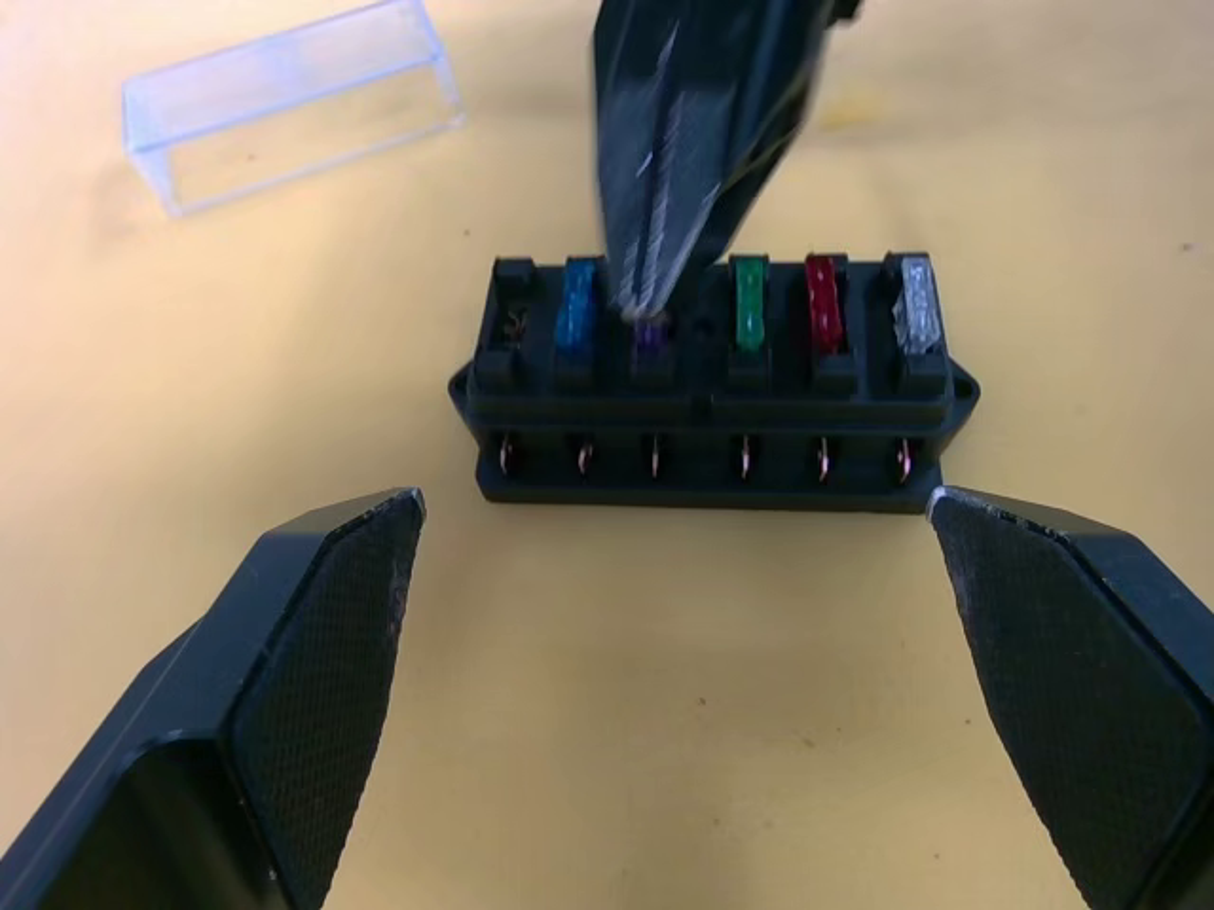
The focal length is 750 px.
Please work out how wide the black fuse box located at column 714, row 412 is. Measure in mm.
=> 46 mm
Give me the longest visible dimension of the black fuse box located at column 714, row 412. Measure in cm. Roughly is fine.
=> 11 cm
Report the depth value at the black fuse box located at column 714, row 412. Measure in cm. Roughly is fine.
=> 13 cm
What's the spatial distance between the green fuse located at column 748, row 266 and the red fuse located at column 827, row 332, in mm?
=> 19 mm
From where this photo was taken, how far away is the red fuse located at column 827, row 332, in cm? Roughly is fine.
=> 13 cm
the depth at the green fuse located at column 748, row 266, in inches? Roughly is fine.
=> 5 in
